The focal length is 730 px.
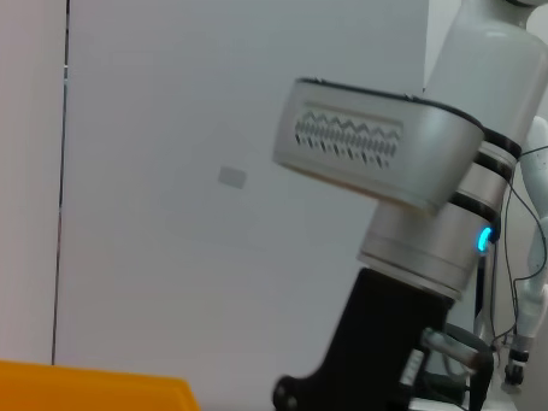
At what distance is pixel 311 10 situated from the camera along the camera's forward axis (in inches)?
31.61

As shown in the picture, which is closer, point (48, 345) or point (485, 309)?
point (48, 345)

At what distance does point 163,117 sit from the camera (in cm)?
83.0

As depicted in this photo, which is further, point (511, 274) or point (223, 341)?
point (511, 274)

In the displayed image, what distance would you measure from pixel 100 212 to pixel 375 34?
0.370 meters

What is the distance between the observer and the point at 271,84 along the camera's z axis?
0.814 meters

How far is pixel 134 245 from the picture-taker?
0.845 m

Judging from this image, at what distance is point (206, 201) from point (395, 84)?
0.247 m

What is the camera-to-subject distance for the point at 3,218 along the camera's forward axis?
741 mm

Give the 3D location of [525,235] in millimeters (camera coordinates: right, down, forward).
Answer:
(941, 112, 2788)

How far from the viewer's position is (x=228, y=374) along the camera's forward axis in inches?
33.08

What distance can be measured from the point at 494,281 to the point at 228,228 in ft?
6.955

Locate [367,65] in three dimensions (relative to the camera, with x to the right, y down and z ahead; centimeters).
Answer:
(10.3, -15.3, 80.1)

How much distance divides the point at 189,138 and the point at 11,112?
193 millimetres

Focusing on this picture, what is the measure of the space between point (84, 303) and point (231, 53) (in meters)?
0.335

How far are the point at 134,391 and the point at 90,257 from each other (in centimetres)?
33.6

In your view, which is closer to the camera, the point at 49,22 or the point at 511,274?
the point at 49,22

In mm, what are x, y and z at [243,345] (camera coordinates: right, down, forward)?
(-34, 158, 837)

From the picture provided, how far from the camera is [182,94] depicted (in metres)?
0.826

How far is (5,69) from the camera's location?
2.373 ft

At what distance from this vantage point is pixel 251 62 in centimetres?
81.4
